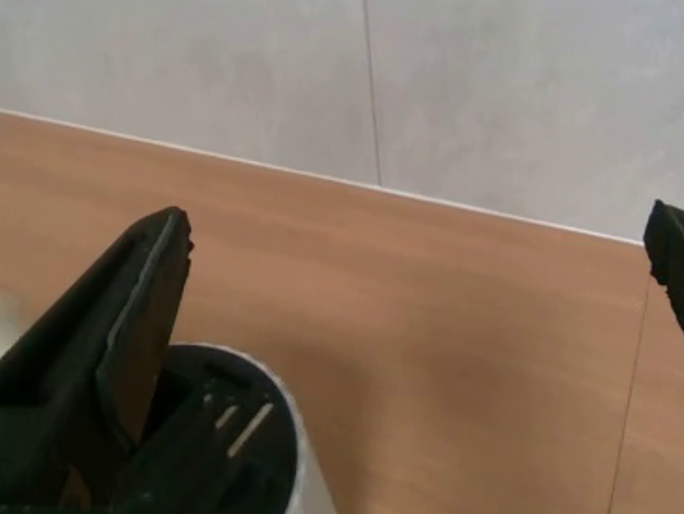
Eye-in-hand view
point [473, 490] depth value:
460 mm
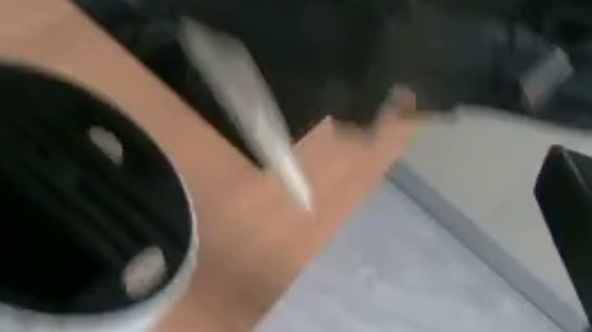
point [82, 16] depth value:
720 mm
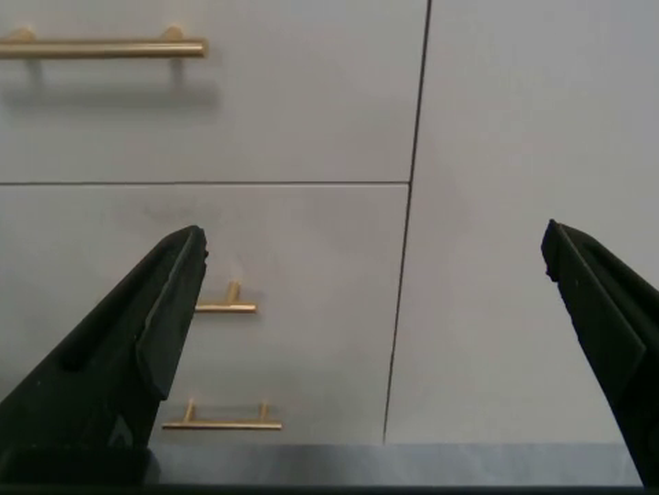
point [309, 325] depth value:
451 mm
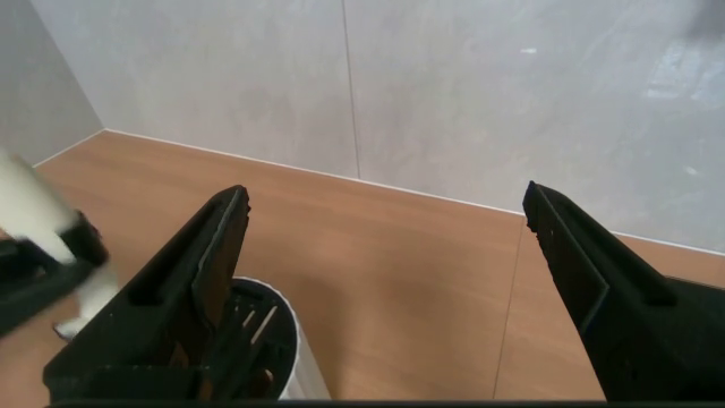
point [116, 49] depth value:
779 mm
